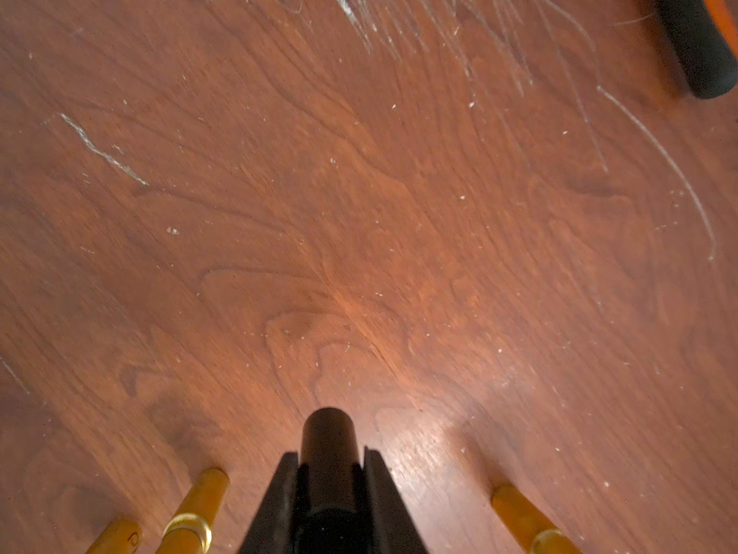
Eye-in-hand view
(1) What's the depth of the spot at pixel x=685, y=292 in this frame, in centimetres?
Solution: 20.7 centimetres
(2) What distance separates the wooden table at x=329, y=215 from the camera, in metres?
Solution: 0.167 metres
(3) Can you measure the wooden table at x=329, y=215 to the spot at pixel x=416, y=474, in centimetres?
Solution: 14.2 centimetres
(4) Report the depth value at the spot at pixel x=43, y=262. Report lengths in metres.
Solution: 0.140 metres
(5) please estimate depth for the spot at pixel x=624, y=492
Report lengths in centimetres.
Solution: 19.9 centimetres
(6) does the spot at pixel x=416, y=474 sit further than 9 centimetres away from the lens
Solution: yep
